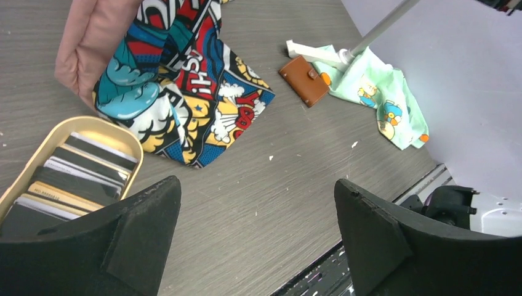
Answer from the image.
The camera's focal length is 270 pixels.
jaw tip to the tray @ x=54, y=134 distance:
277mm
